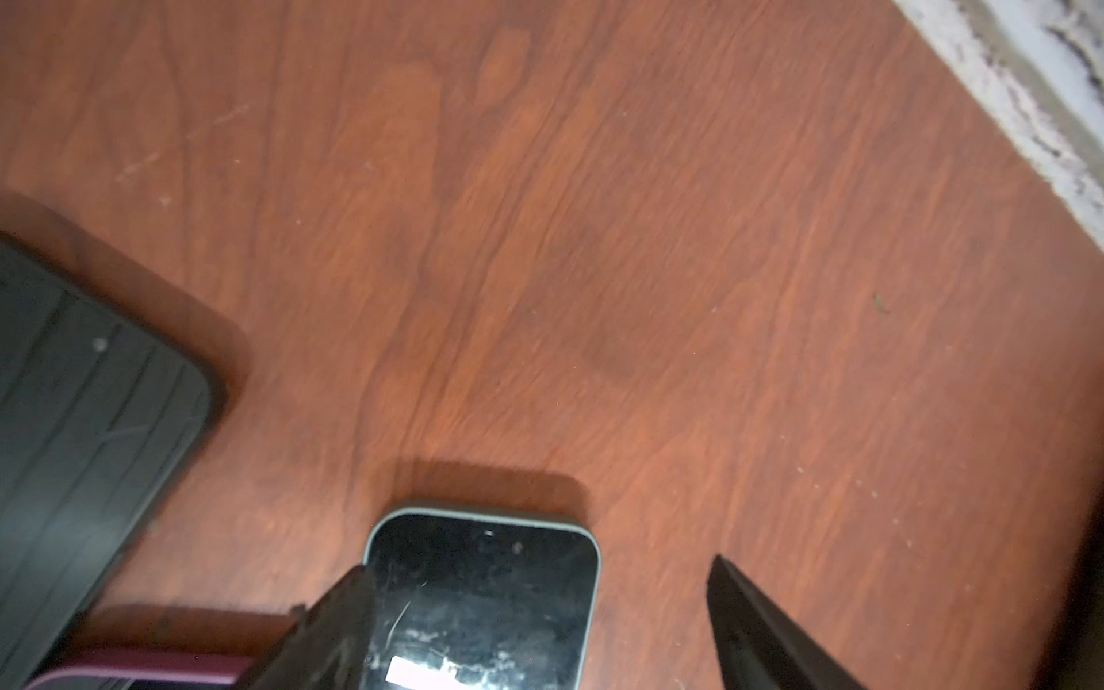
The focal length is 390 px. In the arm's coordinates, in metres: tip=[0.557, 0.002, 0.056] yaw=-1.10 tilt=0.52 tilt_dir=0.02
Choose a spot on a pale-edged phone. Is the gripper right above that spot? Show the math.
Pale-edged phone: pixel (483, 597)
Going straight down, the gripper lands at: (521, 520)
Error right in the picture ~ -0.013 m
Error up in the picture ~ -0.021 m
Picture right, in the arm's axes = (cos(yaw), sin(yaw)) = (cos(-1.10), sin(-1.10)) = (0.454, -0.891)
Picture up, in the arm's axes = (-sin(yaw), cos(yaw)) = (0.891, 0.454)
Move = error right * picture right + error up * picture up = -0.013 * (0.454, -0.891) + (-0.021) * (0.891, 0.454) = (-0.025, 0.002) m
New position = tip + move = (0.557, 0.002) + (-0.025, 0.002) = (0.532, 0.004) m
Length of the move = sqrt((-0.025)**2 + 0.002**2) = 0.025 m
Lined up (within 0.02 m)? 0.025 >= 0.02, so no
